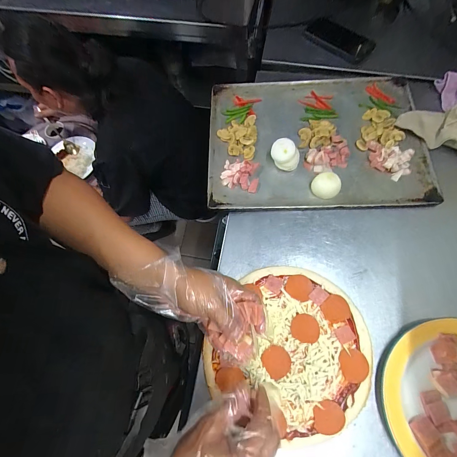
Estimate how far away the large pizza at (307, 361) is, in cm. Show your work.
Edges: (287, 265), (287, 448)
Actual size ≈ 29.3 cm
Apparent size = 448 - 265 = 183 px
Focal length ≈ 260 px
Depth = focal length * actual size / apparent size = 260 * 29.3 / 183 = 41.6 cm
